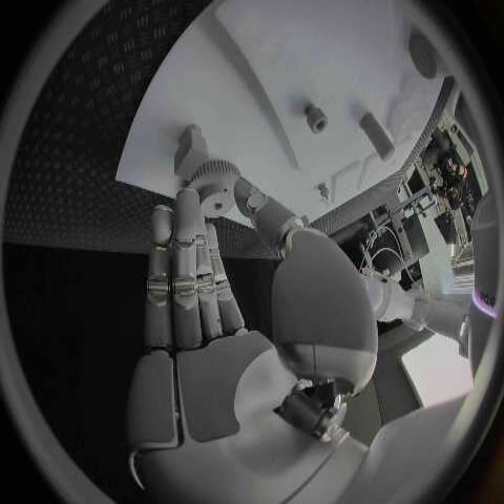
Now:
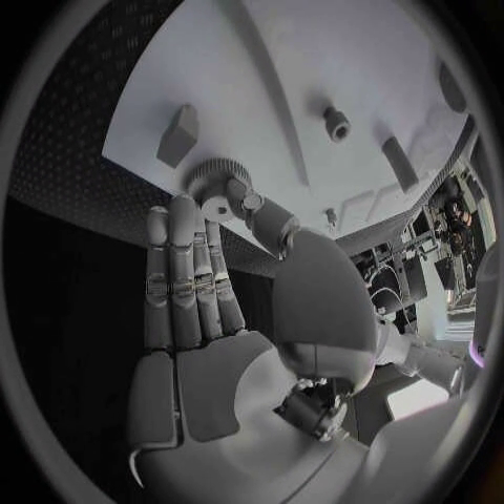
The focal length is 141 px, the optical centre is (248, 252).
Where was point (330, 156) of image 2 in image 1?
[314, 142]
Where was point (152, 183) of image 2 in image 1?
[163, 195]
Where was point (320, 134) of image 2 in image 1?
[303, 128]
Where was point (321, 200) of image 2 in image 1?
[313, 178]
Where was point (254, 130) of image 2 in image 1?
[248, 134]
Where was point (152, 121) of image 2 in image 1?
[161, 143]
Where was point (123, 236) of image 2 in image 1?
[136, 250]
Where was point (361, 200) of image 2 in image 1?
[349, 171]
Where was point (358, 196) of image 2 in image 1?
[346, 168]
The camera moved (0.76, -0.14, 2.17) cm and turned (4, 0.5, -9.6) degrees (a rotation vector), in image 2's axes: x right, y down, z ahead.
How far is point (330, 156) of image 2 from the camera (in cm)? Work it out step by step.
Match in image 1: (314, 142)
Lens distortion: too large to triangulate
Depth by eye ~ 9.9 cm
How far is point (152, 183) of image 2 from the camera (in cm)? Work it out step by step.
Match in image 1: (163, 195)
Lens distortion: too large to triangulate
Depth by eye ~ 10.4 cm
